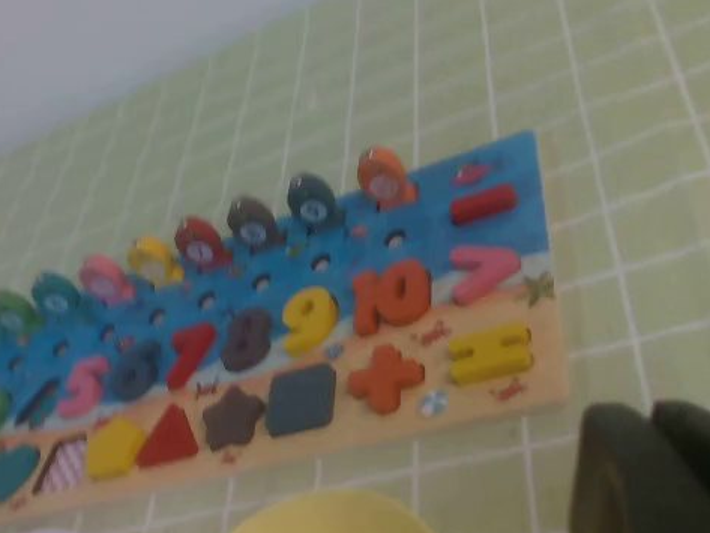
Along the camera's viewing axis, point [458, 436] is 14.9 inches out.
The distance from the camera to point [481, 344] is 15.6 inches.
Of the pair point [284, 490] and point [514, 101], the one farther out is point [514, 101].
